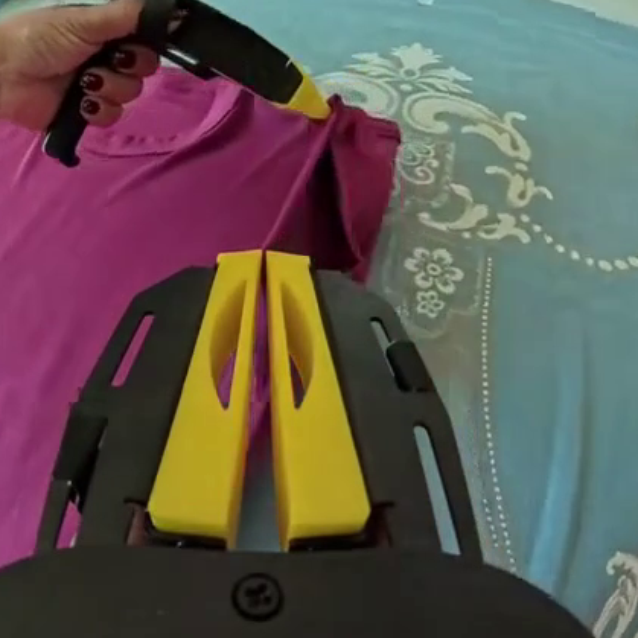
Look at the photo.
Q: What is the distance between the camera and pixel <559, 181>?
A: Around 33.8 cm
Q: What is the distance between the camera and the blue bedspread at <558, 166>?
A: Around 34.7 cm
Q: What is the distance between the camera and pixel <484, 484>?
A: Around 22.6 cm
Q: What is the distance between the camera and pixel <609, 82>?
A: Around 41.6 cm
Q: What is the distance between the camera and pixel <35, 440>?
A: Around 23.5 cm
